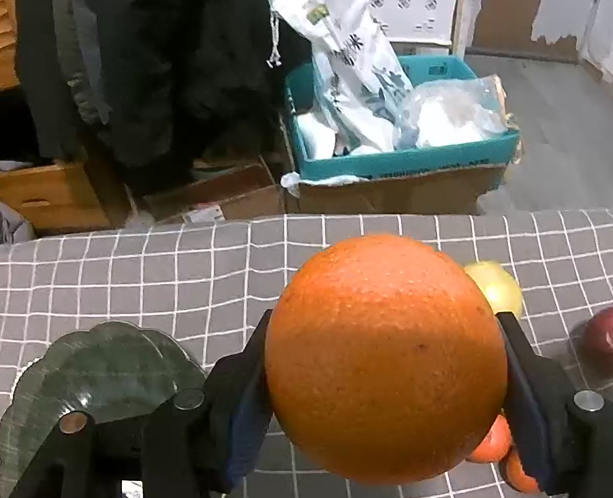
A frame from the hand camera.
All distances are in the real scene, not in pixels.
Measure point (x=529, y=158) to point (x=475, y=64), straight line. No need to be exact. -> approximately 63 cm
Guess how far point (x=475, y=64) is from the lens. No need to be exact. -> approximately 149 cm
depth of point (x=529, y=158)
No need to be exact. -> approximately 110 cm
I'd like the distance from the camera to point (x=500, y=381). No need to be exact. -> approximately 8 cm
Looking at this photo, is point (x=409, y=110) or point (x=441, y=479) farther from where the picture was taken? -> point (x=409, y=110)
